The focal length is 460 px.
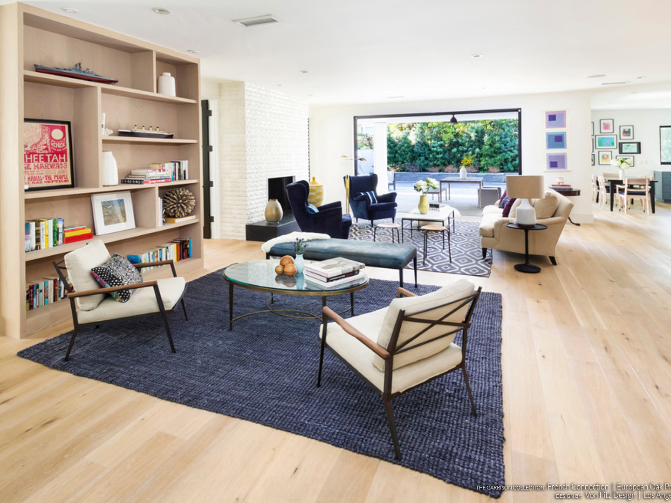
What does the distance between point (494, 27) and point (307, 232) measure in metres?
3.24

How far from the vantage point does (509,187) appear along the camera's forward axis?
17.7 ft

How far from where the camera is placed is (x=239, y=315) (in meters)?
3.88

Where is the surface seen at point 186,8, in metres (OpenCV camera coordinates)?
(-1.22, -1.99, 3.72)

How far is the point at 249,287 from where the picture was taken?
331 cm

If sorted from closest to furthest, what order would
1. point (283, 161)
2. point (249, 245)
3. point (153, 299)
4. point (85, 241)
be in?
point (153, 299) < point (85, 241) < point (249, 245) < point (283, 161)

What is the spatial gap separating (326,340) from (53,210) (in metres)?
3.08

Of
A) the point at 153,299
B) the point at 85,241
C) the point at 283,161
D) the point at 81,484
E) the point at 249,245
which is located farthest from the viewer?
the point at 283,161

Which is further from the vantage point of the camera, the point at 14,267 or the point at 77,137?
the point at 77,137

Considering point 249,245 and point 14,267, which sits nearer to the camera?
point 14,267

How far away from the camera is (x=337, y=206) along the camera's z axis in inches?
255

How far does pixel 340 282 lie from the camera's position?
3.30 m

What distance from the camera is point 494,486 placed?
182cm

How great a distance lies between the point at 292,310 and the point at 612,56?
5161 mm

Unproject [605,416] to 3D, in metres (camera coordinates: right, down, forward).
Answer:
(1.35, 0.83, 2.34)

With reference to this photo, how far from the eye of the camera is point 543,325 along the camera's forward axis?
144 inches

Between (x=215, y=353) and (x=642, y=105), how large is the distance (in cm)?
1239

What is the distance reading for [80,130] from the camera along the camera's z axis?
4124 mm

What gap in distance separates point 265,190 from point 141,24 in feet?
13.0

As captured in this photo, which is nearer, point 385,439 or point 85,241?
point 385,439

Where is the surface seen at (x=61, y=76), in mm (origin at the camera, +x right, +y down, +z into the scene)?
(-2288, -1461, 3752)

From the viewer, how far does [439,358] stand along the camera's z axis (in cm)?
228

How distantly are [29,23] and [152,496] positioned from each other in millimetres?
3845
